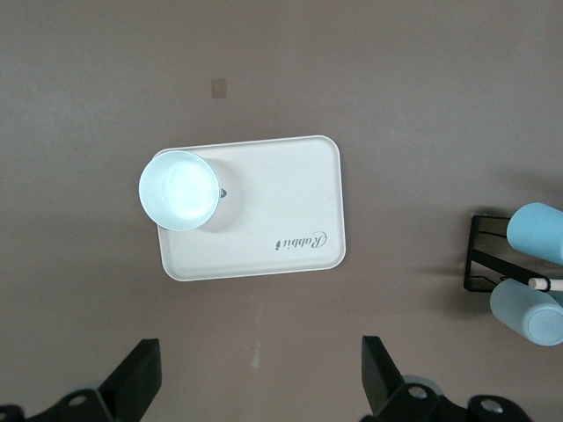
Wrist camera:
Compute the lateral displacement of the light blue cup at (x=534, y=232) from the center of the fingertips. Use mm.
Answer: right 341 millimeters
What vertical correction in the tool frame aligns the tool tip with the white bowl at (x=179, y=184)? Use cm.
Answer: up 7.7 centimeters
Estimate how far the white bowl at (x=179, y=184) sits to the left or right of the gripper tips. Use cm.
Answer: left 15.7 centimeters
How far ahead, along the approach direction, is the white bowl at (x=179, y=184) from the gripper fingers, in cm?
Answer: approx. 38.2 centimeters
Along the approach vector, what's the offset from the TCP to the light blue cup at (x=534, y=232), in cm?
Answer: approx. 28.6 centimeters
